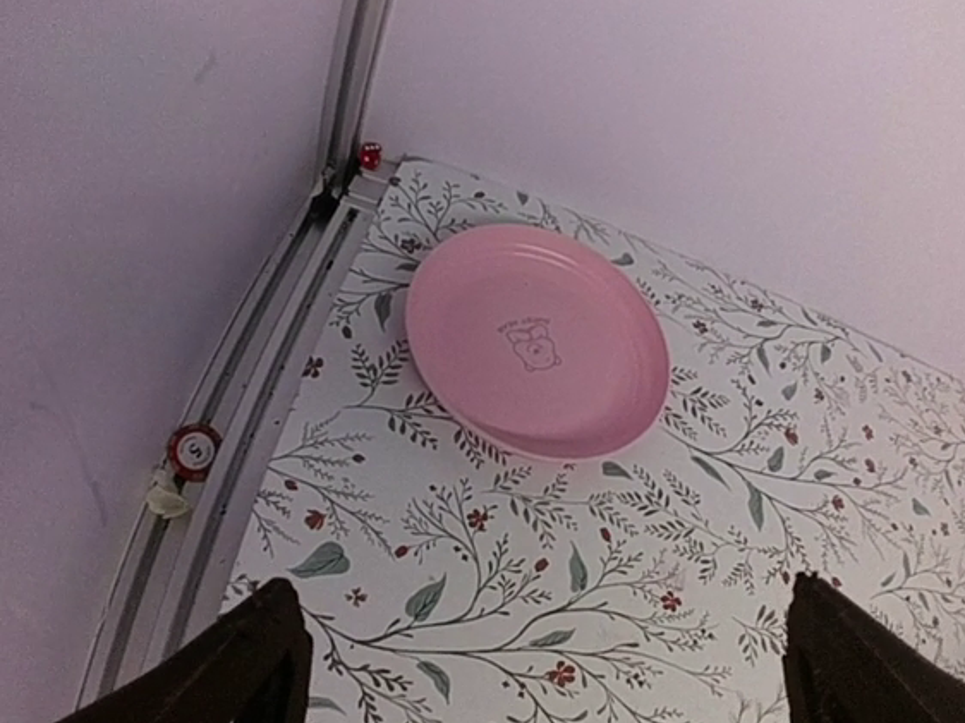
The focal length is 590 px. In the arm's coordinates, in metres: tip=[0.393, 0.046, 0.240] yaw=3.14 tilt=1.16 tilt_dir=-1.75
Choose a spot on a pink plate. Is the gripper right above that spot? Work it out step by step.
Pink plate: pixel (536, 342)
Spot straight below the gripper: (389, 679)
Offset right in the image ≈ 0.078 m
Offset up in the image ≈ 0.235 m
Image right, in the arm's axes = (cos(yaw), sin(yaw)) = (cos(3.14), sin(3.14)) = (-1.000, 0.002)
Image up, in the arm's axes = (-sin(yaw), cos(yaw)) = (-0.002, -1.000)
Move = offset right * image right + offset up * image up = 0.078 * (-1.000, 0.002) + 0.235 * (-0.002, -1.000) = (-0.078, -0.235) m
Goal = tip + move = (0.393, 0.046) + (-0.078, -0.235) = (0.315, -0.189) m
Distance to move = sqrt((-0.078)^2 + (-0.235)^2) = 0.248 m
Lined up (within 0.02 m)? 0.248 >= 0.02, so no
